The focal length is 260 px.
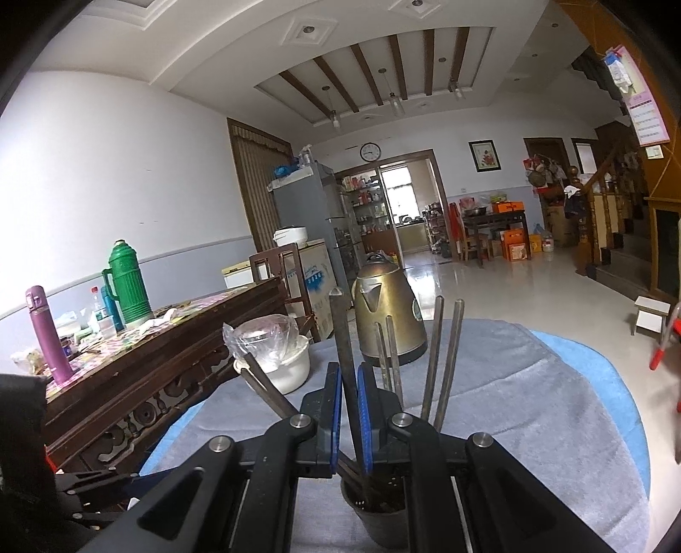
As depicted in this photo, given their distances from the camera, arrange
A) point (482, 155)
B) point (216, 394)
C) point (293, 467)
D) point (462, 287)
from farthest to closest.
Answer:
point (482, 155) > point (462, 287) > point (216, 394) > point (293, 467)

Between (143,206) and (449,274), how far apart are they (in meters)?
3.562

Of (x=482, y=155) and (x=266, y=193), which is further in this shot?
(x=482, y=155)

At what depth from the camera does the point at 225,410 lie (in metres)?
0.493

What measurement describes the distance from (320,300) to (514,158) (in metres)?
4.134

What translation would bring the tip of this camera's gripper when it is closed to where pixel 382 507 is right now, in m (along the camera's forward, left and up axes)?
(0.023, -0.028, -0.122)

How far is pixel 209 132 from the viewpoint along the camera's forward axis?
1.895 meters

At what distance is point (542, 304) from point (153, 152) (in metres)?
3.305

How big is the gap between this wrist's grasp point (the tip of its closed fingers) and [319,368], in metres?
0.491

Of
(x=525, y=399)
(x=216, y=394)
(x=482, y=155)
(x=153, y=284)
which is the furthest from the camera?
(x=482, y=155)

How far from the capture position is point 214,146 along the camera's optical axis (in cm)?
196.7

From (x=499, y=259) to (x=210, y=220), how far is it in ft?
12.765

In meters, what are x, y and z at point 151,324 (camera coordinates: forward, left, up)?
(0.586, 0.540, -0.071)

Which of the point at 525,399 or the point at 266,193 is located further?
the point at 266,193

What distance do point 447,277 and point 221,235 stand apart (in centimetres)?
278.4

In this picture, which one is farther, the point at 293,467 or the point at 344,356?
the point at 344,356

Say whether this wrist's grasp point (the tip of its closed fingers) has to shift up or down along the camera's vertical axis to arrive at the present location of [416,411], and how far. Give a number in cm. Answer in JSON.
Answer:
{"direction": "down", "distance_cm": 13.9}

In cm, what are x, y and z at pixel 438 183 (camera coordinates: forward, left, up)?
(392.6, -158.4, 195.6)

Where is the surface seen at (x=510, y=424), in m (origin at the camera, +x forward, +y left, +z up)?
(0.272, -0.225, -0.169)

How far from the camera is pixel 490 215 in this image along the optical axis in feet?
10.775

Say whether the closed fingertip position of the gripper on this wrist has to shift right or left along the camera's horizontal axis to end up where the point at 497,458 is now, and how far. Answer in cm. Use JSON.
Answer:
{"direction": "right", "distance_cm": 4.2}

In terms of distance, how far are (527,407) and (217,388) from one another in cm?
67.0

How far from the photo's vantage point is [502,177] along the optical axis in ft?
11.556

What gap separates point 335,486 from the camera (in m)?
0.271

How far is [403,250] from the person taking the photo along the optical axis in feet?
15.580

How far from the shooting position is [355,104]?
9.710ft

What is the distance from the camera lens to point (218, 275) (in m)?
1.926
